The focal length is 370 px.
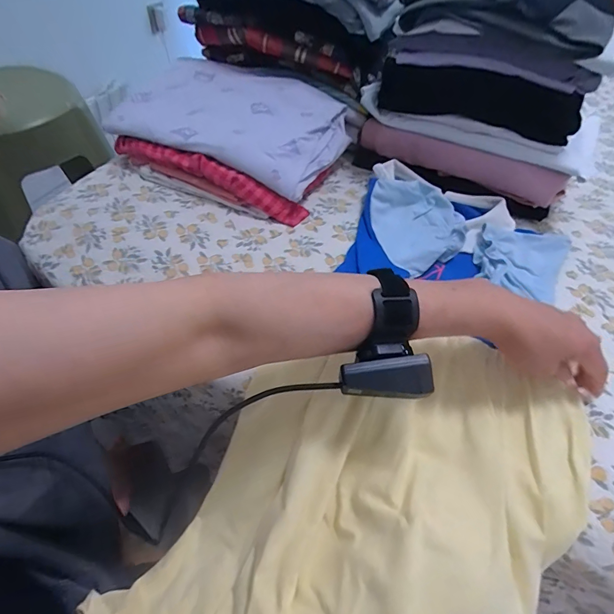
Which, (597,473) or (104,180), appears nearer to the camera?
(597,473)

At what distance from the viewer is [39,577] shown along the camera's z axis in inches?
12.71

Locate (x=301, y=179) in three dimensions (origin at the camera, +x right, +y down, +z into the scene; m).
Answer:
(-0.007, -0.171, 0.501)

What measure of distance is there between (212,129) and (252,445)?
396 mm

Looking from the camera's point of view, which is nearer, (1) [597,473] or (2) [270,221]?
(1) [597,473]

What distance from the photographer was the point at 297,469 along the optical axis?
0.321 metres

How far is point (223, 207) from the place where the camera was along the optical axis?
51.3cm

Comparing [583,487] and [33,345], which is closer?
[33,345]

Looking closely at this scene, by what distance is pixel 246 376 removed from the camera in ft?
1.243

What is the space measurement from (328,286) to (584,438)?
28.5 cm

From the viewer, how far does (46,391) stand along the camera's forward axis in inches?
7.09

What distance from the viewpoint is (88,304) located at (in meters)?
0.197

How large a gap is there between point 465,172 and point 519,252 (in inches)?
5.82

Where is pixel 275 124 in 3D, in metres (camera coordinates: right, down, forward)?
(-0.045, -0.256, 0.523)

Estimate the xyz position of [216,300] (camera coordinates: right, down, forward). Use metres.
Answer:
(-0.057, -0.004, 0.236)

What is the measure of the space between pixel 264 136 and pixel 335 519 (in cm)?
45.7

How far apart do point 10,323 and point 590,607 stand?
1.780ft

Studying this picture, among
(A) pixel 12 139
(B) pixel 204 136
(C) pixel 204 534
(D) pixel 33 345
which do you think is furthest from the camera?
(A) pixel 12 139

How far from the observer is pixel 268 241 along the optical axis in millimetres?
492

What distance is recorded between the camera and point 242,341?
252mm

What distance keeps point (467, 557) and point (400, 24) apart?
562 millimetres

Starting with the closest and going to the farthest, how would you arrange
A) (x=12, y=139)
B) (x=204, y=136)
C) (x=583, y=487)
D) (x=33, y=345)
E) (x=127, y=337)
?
(x=33, y=345) → (x=127, y=337) → (x=583, y=487) → (x=204, y=136) → (x=12, y=139)

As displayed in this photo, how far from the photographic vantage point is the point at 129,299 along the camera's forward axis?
21.3cm
